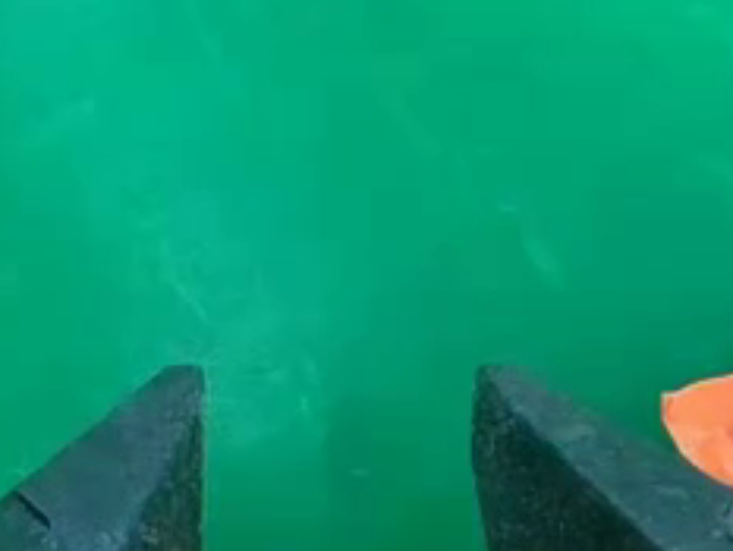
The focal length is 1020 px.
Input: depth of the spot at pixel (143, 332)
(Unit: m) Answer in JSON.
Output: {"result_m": 0.17}
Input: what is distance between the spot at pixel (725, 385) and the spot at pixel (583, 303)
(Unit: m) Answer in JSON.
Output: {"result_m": 0.03}
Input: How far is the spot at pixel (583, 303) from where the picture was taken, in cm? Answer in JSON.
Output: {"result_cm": 17}
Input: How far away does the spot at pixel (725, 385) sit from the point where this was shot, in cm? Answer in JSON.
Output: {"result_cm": 15}
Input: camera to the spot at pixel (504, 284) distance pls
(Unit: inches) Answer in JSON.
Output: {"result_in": 7}
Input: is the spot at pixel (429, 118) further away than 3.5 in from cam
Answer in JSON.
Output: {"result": true}
